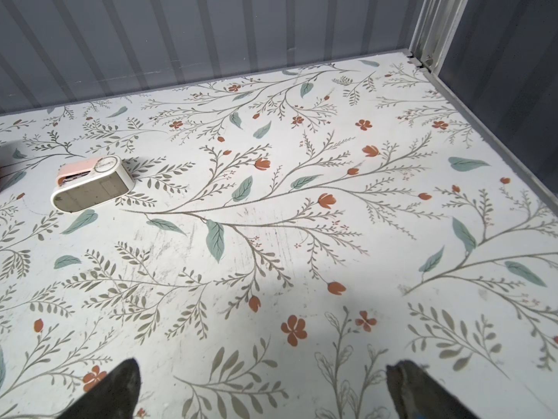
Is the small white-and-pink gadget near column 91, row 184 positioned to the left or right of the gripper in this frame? left
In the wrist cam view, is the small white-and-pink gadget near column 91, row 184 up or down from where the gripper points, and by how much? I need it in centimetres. up by 1.7 cm
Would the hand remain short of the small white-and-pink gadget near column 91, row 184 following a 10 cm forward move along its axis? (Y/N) Y
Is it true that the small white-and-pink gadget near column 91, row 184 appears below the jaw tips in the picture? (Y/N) N
